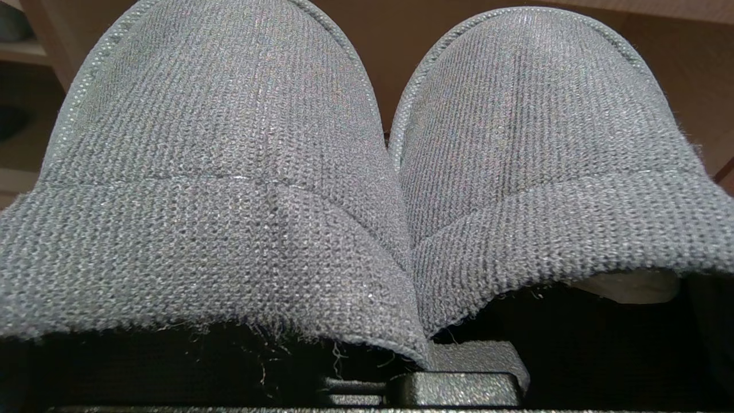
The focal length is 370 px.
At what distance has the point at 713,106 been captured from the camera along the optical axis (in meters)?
0.686

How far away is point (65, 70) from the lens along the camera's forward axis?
62.6 centimetres

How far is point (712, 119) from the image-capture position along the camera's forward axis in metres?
0.685

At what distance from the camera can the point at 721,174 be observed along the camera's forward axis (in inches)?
26.16

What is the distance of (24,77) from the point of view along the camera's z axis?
114.7 cm

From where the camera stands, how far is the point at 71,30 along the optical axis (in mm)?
617

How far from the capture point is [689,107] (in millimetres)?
735

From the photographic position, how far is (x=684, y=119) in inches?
29.22

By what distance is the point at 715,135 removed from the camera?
674 millimetres
